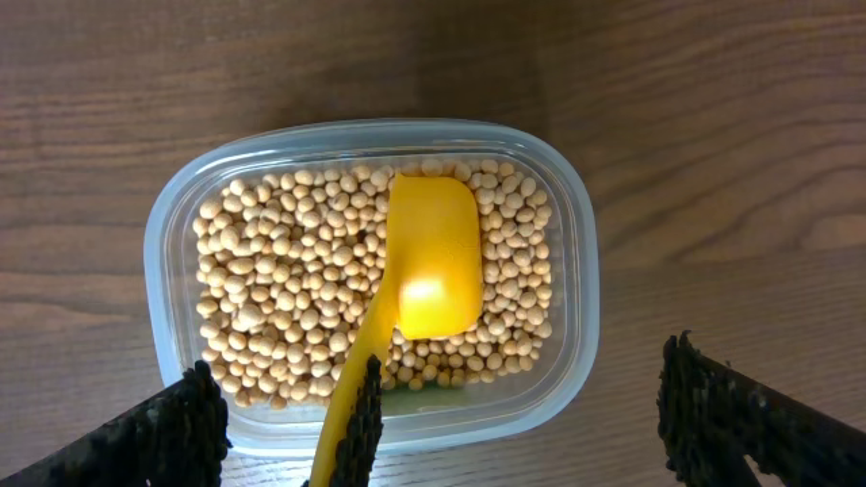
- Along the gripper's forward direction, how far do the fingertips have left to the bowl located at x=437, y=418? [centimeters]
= 5.1
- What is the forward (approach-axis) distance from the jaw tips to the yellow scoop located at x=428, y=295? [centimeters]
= 5.7
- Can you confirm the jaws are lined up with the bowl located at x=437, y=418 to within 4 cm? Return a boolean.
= false
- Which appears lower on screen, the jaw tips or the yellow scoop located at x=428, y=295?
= the jaw tips
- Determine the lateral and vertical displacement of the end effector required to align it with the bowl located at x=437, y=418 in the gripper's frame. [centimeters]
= 0.3 right, 5.9 down
